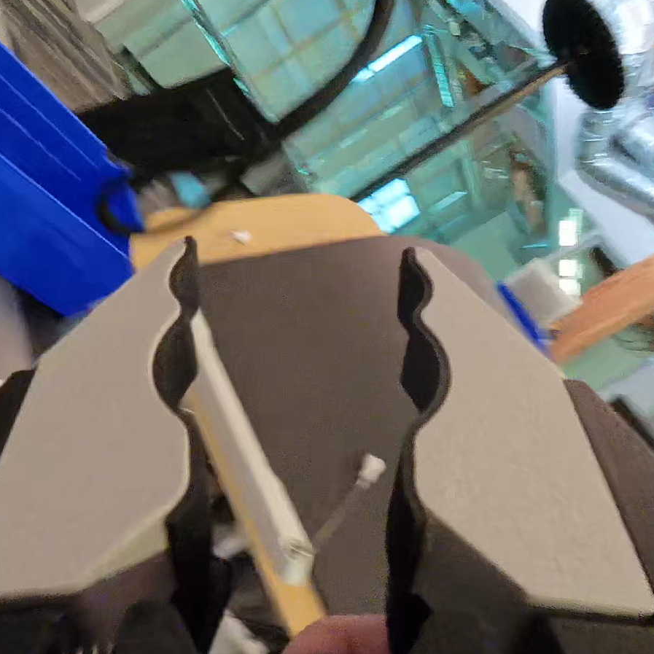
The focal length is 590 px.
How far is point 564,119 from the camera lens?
3.728 meters

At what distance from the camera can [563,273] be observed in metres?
4.306

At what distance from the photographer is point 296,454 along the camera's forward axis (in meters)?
0.386

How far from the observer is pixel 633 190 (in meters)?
3.633

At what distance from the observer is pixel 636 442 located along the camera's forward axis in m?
0.084

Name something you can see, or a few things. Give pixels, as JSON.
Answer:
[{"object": "cord", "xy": [380, 30]}]

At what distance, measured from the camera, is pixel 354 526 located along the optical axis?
0.379 m

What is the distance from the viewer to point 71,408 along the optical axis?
84 millimetres

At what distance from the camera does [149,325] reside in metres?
0.101
